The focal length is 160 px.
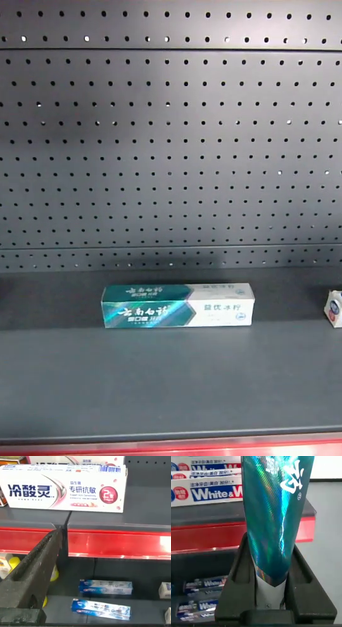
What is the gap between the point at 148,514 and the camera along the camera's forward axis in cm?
23.6

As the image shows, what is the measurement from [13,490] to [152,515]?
215mm

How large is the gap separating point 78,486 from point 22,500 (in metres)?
0.094

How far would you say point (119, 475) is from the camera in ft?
0.699

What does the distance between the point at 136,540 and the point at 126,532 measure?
0.020m

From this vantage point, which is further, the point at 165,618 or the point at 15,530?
the point at 165,618

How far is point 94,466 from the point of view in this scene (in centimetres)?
23.8

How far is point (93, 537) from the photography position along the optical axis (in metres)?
0.224

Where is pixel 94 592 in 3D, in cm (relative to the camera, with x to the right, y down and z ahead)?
(3.5, 18.7, 56.8)

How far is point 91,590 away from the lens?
0.566m

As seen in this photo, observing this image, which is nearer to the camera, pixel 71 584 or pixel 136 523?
pixel 136 523

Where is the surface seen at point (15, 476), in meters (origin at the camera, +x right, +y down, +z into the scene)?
(-0.098, -0.093, 0.240)

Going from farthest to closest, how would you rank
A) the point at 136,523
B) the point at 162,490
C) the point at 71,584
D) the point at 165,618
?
the point at 71,584 → the point at 165,618 → the point at 162,490 → the point at 136,523

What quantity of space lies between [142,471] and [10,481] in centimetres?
31.5

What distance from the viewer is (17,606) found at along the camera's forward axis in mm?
70

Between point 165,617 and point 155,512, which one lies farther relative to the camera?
point 165,617

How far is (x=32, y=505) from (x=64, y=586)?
1.403 feet

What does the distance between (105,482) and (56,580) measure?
1.654 feet

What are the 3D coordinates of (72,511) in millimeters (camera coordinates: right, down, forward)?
(-19, -47, 254)

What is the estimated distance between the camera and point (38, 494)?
0.823 feet

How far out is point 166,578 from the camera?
1.952ft

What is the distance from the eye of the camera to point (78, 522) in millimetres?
229

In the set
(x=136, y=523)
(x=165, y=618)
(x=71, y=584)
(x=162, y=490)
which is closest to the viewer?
(x=136, y=523)
